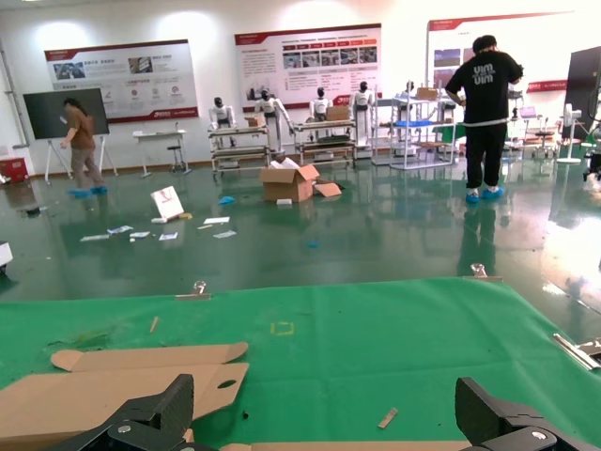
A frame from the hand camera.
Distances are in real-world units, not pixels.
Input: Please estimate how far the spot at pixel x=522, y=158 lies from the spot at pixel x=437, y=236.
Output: The distance of the spot at pixel x=522, y=158 from the spot at pixel x=437, y=236 is about 4.29 m.
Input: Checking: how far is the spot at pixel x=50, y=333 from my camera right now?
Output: The estimated depth of the spot at pixel x=50, y=333 from the camera is 0.66 m.
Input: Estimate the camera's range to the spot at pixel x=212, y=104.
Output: The distance between the lens and the spot at pixel x=212, y=104 is 6.37 m.
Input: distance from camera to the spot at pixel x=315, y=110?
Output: The distance from the camera to the spot at pixel x=315, y=110 is 6.41 m.
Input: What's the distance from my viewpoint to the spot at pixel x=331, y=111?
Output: The spot at pixel x=331, y=111 appears at a camera distance of 6.41 m.
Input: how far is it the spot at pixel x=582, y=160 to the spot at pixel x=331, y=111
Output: Taking depth into account, the spot at pixel x=582, y=160 and the spot at pixel x=331, y=111 are 4.12 m apart.
